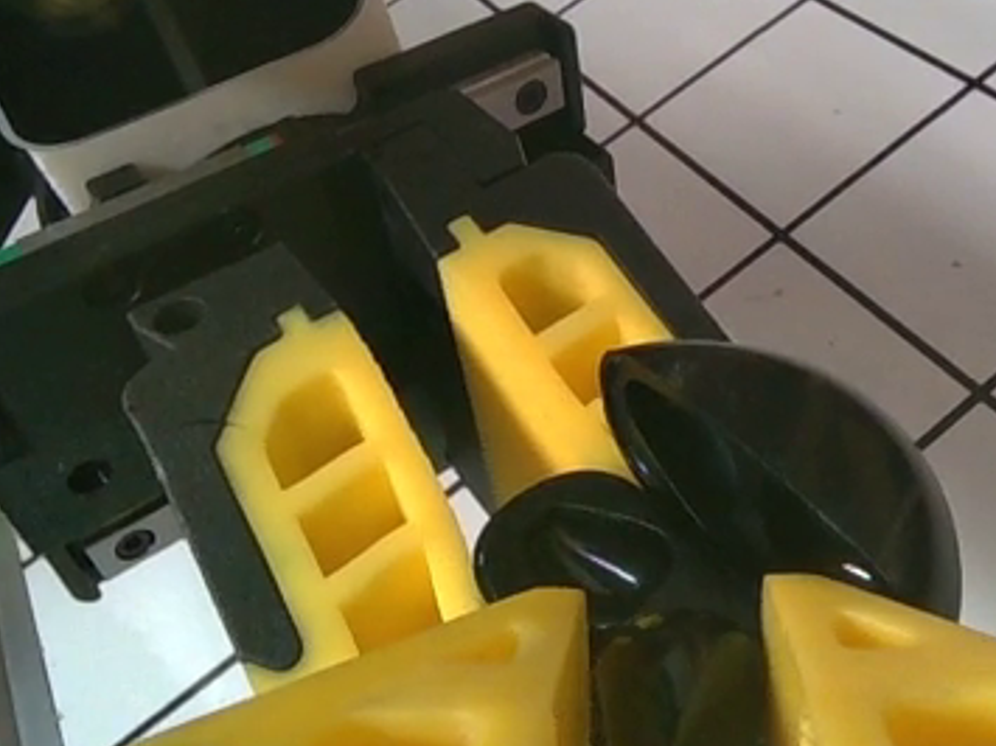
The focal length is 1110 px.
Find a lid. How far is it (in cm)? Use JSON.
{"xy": [792, 489], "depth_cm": 9.7}
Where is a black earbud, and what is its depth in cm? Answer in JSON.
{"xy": [722, 741], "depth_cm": 8.4}
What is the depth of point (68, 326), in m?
0.14
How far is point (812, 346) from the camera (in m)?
0.38
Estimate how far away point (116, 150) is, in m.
0.15
